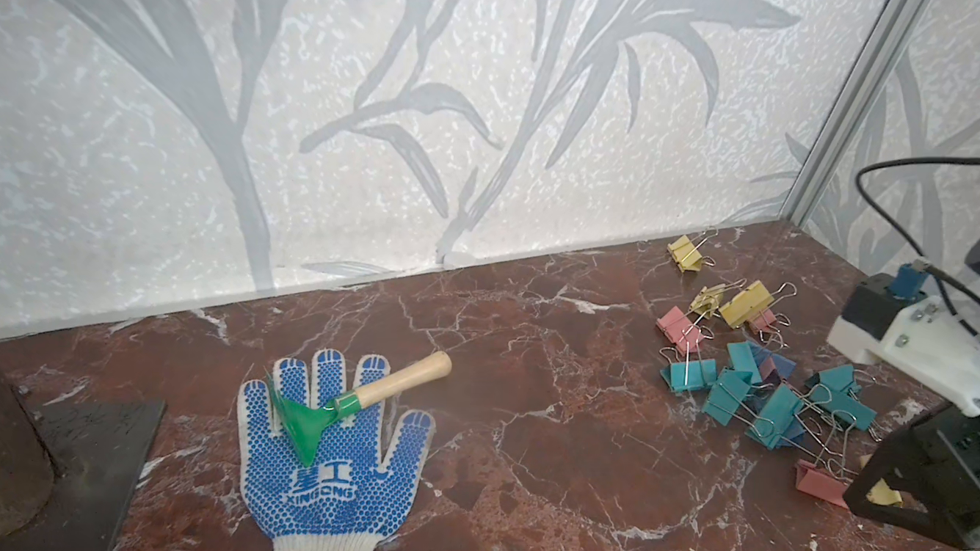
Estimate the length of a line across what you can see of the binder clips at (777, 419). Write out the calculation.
True span ≈ 5.4 cm
Edge pixels: (762, 443), (795, 391)
Apparent span = √((795 - 762)² + (443 - 391)²) = 62 px
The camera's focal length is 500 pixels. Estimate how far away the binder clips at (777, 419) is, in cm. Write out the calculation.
Distance = focal length · true span / apparent span = 500 · 5.4 / 62 = 43.5 cm
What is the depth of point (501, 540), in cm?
35.4
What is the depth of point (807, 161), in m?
0.777
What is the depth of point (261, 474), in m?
0.357
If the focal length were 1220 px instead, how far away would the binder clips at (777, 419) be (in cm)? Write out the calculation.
Distance = focal length · true span / apparent span = 1220 · 5.4 / 62 = 106.3 cm
